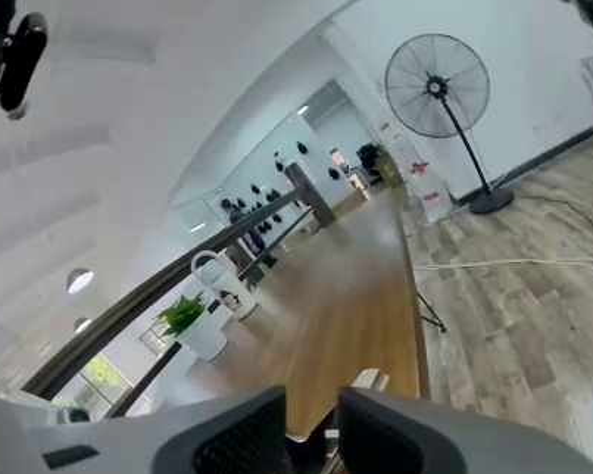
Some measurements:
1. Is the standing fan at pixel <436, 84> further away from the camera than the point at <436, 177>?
nope
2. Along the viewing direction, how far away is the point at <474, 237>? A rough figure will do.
roughly 4 feet
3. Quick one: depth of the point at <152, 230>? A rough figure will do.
roughly 12 feet
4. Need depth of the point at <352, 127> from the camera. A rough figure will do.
roughly 23 feet
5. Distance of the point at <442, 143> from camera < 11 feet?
yep
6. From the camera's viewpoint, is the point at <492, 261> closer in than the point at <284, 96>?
yep
